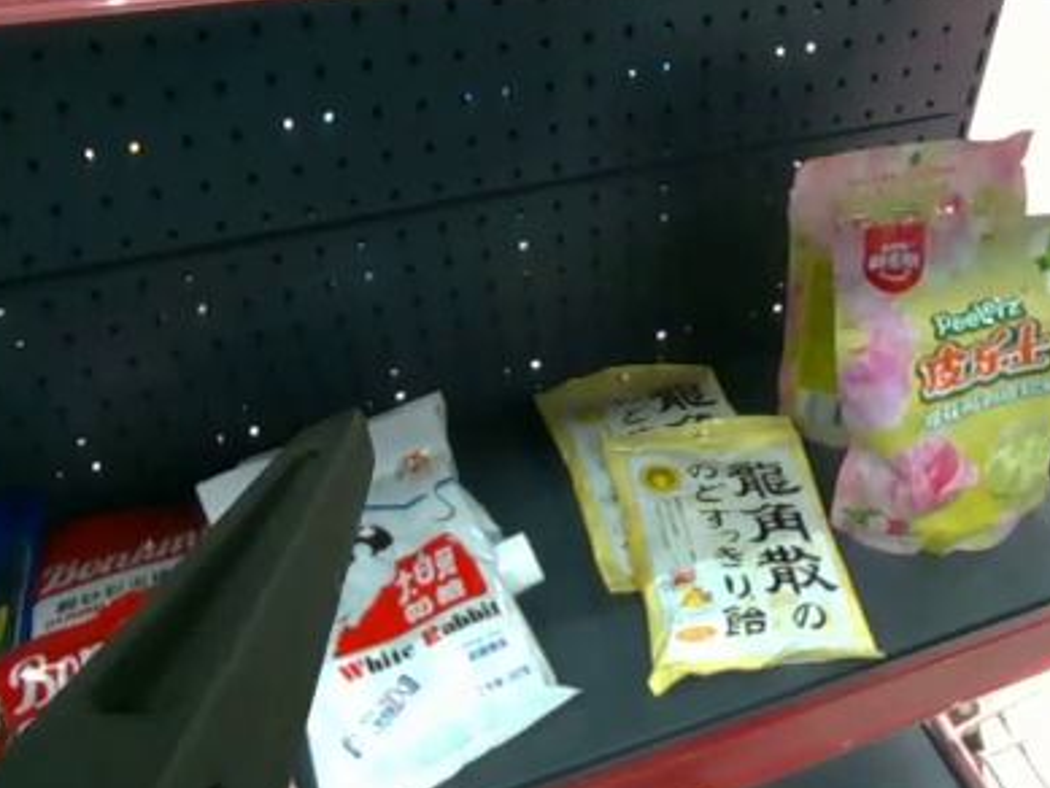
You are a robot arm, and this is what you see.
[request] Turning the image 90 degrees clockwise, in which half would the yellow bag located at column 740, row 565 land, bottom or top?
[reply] Bottom.
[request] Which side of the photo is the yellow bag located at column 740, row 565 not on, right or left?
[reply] Left.
